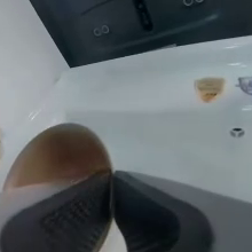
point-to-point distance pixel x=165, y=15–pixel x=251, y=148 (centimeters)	31
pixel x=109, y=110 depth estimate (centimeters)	26
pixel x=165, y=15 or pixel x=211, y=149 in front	pixel x=211, y=149
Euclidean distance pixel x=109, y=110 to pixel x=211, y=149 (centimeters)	15
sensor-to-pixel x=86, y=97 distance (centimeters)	31
